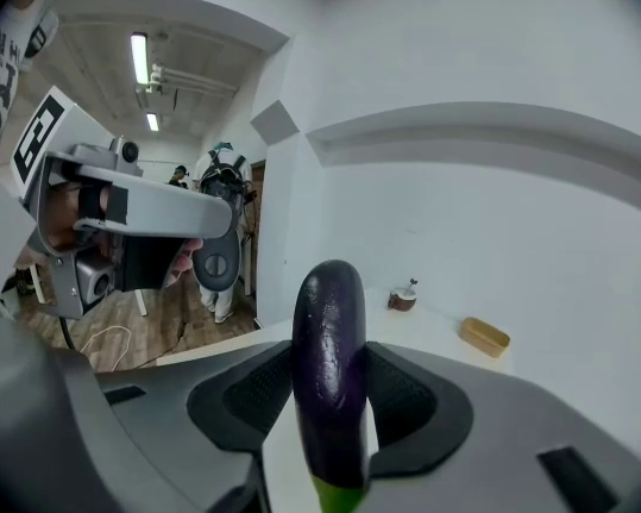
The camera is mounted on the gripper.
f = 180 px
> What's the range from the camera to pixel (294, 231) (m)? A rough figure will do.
Roughly 1.07 m
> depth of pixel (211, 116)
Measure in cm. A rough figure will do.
Roughly 338 cm
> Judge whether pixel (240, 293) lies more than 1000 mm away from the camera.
Yes
